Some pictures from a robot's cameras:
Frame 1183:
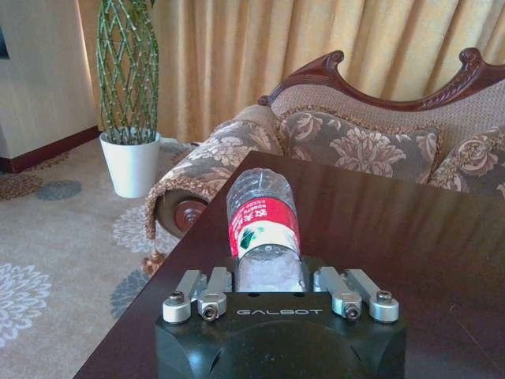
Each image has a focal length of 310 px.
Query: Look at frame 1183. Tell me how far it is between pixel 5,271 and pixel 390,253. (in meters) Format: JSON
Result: {"answer_m": 1.53}
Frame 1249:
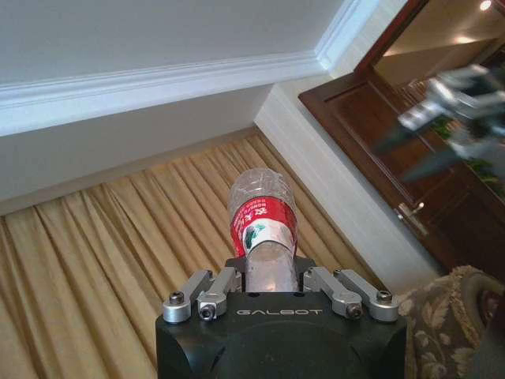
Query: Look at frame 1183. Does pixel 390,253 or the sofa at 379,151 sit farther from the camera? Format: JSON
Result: {"answer": "sofa at 379,151"}
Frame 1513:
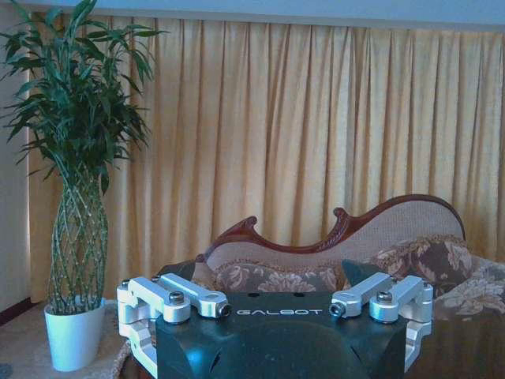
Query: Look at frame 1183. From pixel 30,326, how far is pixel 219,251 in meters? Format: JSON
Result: {"answer_m": 1.16}
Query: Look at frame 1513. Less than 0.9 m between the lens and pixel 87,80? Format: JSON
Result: {"answer": false}
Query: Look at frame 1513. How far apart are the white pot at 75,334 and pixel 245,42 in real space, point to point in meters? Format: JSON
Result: {"answer_m": 2.33}
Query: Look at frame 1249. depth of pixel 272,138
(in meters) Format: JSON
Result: {"answer_m": 2.60}
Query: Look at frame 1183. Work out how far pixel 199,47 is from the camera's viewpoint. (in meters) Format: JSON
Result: {"answer_m": 2.09}
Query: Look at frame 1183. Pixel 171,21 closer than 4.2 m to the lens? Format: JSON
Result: {"answer": true}
